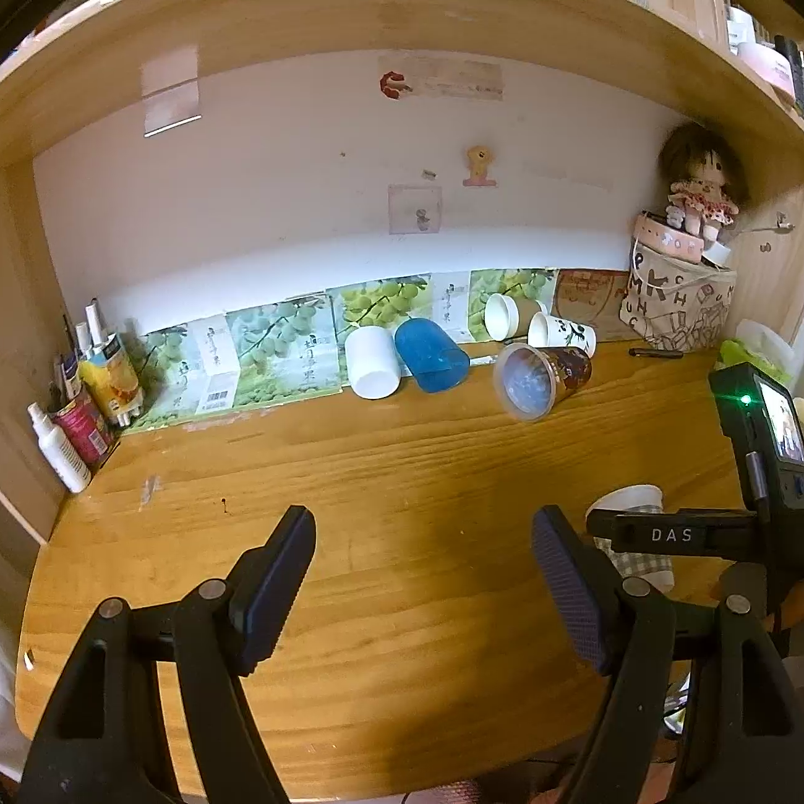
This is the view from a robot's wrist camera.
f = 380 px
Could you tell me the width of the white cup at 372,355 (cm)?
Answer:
6.3 cm
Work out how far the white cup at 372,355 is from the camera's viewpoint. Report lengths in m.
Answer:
0.457 m
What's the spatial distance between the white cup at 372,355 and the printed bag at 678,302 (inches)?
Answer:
19.4 in
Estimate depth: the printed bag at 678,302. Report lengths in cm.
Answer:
49.7 cm
